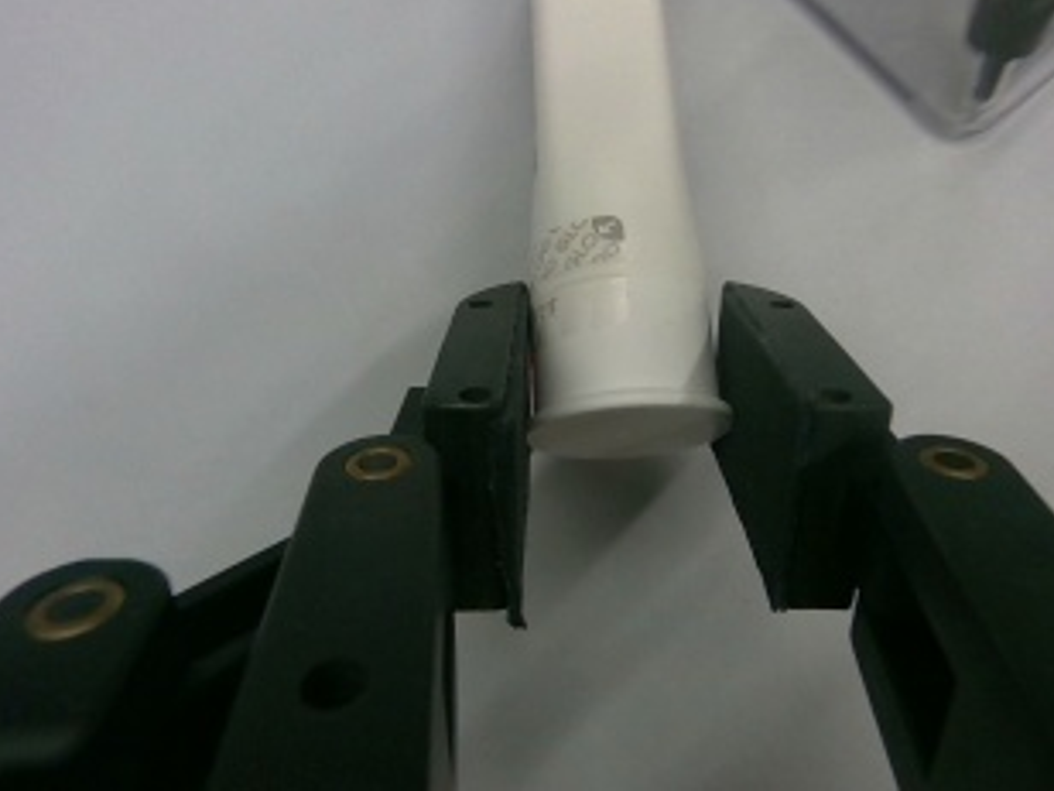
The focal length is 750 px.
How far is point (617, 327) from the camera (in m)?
0.092
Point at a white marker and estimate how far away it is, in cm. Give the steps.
Location: (614, 248)
Edges: (534, 215), (691, 211)
Span in the image = √((691 - 534)² + (215 - 211)²) = 157 px
Real span ≈ 2.1 cm
Depth = focal length × real span / span in the image = 750 × 2.1 / 157 = 10.0 cm
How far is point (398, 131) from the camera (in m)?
0.131
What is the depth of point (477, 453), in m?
0.077
